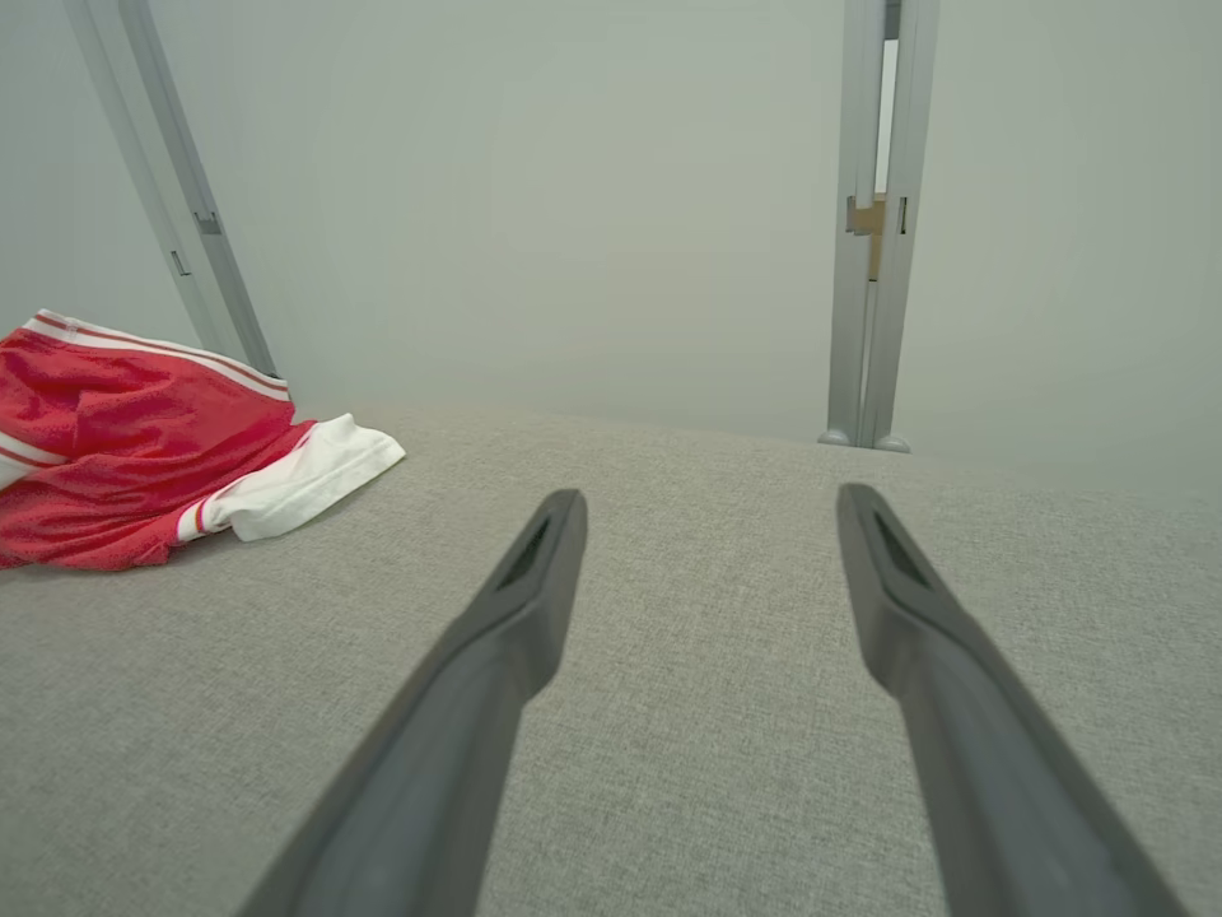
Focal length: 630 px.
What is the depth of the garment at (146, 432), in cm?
38.5
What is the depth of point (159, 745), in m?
0.252
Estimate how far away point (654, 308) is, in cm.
77.1
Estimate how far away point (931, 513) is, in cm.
35.9
